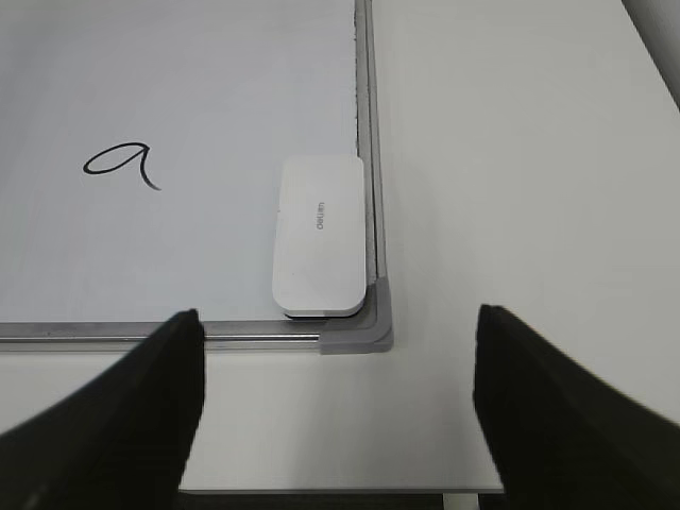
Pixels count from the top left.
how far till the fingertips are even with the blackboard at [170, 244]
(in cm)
25.2 cm

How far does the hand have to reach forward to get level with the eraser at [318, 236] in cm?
21.6 cm

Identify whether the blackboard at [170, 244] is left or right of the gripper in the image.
Left

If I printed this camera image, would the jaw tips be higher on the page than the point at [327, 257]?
No

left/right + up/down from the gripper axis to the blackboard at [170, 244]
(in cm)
Left by 11.9 cm, down by 9.3 cm

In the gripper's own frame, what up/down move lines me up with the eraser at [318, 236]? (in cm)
Down by 7.1 cm

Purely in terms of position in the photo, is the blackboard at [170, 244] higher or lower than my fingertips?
Higher

